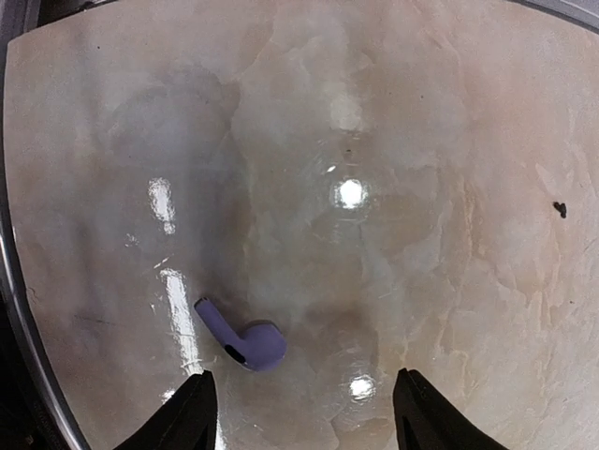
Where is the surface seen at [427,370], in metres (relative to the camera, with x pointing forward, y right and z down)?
(0.118, 0.051, 0.058)

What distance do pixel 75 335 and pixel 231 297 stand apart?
68 mm

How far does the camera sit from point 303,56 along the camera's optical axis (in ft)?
0.309

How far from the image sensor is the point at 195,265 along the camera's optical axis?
0.103 metres

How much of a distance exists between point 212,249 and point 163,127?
42 mm

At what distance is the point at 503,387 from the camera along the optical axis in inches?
4.94

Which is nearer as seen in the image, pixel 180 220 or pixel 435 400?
pixel 435 400

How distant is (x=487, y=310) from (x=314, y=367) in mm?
72

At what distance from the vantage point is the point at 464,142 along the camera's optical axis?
10.3 centimetres

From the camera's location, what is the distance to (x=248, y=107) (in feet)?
0.314

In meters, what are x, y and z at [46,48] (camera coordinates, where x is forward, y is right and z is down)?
(0.084, -0.093, -0.065)

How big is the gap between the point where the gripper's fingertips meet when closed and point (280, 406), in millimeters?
29

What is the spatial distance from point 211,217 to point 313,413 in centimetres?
8.5

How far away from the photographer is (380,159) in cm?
10.2

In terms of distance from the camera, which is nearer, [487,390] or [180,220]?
[180,220]

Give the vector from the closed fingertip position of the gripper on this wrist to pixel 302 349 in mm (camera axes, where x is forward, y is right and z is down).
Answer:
(17, 0, -7)

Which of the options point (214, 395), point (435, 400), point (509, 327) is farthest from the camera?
point (509, 327)

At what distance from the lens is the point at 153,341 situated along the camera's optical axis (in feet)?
0.348

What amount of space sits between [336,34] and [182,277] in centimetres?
9.3

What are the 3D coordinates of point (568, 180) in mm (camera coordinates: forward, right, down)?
(111, 117, -20)

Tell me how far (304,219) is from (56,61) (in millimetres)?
107

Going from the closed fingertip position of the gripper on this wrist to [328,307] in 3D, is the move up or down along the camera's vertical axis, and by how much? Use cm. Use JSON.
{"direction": "up", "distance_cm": 2.3}

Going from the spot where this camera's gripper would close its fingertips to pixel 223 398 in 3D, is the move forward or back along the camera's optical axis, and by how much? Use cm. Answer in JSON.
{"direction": "forward", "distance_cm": 1.8}

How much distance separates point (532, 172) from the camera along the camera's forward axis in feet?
0.354

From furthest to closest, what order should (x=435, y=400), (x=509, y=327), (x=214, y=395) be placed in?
(x=509, y=327) → (x=214, y=395) → (x=435, y=400)

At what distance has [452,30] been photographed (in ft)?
0.315

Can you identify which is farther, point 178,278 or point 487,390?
point 487,390
